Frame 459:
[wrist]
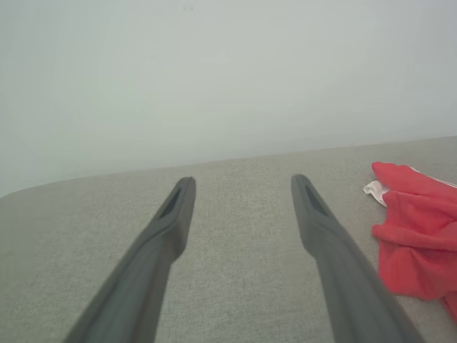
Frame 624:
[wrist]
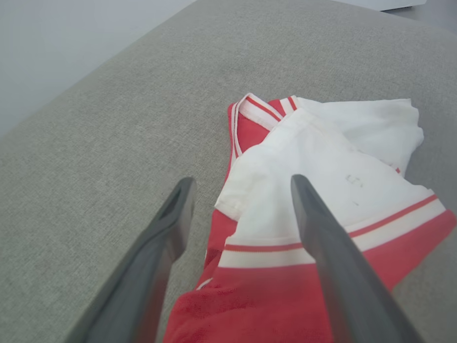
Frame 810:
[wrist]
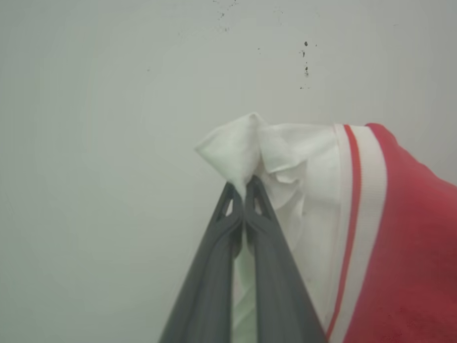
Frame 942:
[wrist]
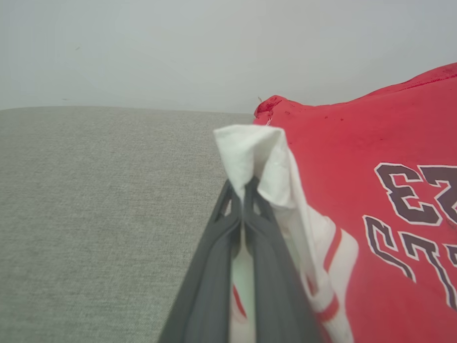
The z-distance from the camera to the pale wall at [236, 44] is 47 cm.
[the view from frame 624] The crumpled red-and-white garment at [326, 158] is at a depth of 19 cm.
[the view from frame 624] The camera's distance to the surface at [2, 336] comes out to 17 cm.
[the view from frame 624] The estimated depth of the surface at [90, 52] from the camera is 50 cm.
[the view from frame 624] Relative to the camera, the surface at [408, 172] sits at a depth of 20 cm.
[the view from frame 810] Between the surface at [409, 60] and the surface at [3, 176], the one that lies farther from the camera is the surface at [409, 60].
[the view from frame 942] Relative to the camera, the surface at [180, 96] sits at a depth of 54 cm.
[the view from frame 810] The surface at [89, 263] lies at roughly 31 cm from the camera.
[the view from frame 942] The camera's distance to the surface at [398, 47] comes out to 45 cm.
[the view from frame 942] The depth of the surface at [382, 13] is 42 cm.
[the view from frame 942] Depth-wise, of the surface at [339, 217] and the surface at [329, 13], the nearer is the surface at [339, 217].
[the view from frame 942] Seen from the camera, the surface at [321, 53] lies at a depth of 47 cm.
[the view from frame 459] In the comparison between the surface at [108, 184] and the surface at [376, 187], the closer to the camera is the surface at [376, 187].
